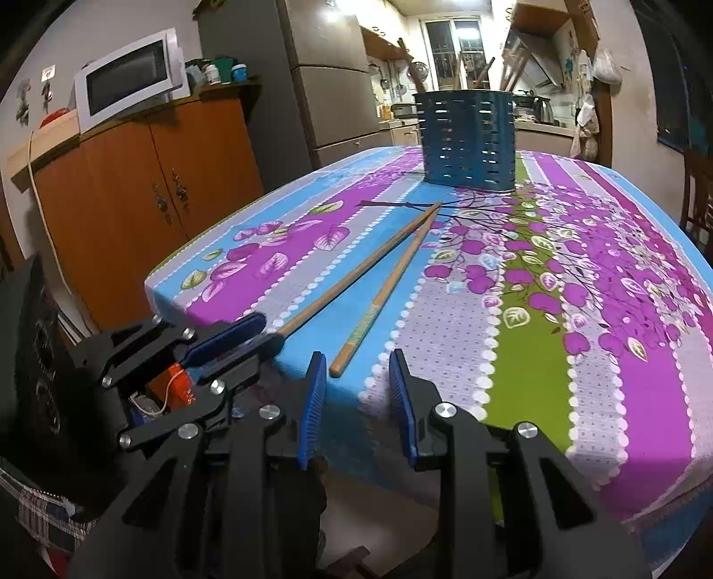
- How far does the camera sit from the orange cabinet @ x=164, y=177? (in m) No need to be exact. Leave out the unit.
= 0.64
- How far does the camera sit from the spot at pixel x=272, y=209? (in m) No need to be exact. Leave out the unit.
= 0.41
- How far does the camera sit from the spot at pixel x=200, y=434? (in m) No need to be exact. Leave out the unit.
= 0.07
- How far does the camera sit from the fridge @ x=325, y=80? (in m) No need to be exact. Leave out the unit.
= 0.84
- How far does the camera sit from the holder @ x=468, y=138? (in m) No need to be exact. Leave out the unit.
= 0.29
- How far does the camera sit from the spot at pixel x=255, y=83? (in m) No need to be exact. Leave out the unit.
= 0.80
